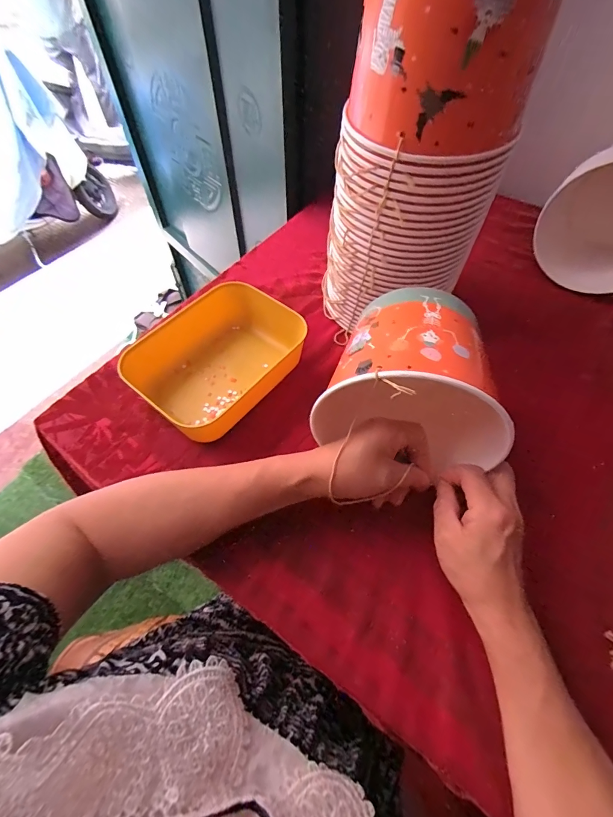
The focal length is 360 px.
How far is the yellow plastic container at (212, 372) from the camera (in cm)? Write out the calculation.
Opposite edges: (158, 412), (277, 300)
Actual span ~ 19.3 cm
Span in pixels = sqrt((277 - 158)**2 + (412 - 300)**2) = 163 px
Distance = focal length * actual span / span in pixels = 360 * 19.3 / 163 = 42.6 cm
